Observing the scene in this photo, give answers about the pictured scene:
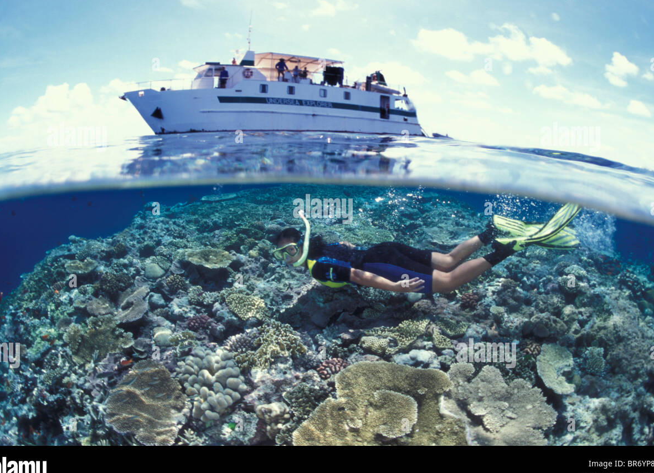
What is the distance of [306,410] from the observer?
172 inches

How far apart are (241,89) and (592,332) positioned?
17.6m

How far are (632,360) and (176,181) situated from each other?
37.4ft

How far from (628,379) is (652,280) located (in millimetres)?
3654

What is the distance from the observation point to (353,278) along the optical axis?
16.8 ft

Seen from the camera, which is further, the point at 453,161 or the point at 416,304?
the point at 453,161

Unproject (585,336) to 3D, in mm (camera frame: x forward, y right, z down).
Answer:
(5409, 4089, 1574)

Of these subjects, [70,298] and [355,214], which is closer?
[70,298]

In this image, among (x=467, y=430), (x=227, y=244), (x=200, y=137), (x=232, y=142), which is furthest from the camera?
(x=200, y=137)

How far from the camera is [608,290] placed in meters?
6.49

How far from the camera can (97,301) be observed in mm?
6326

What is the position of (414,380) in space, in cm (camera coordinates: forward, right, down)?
(447, 115, 189)

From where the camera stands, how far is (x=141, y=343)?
17.8 feet

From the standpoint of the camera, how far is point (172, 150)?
1062 cm

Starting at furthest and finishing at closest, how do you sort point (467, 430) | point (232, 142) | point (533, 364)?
point (232, 142), point (533, 364), point (467, 430)

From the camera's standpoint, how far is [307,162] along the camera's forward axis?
10.2 metres

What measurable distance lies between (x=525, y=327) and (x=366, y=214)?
17.3ft

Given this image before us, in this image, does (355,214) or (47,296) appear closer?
(47,296)

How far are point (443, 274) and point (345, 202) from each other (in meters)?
6.65

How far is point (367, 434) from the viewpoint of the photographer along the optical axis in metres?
4.06

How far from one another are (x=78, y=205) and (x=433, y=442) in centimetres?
1252

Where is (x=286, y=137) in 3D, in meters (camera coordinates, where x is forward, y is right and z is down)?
(13.32, -1.60, -3.90)

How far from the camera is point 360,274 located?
512 cm
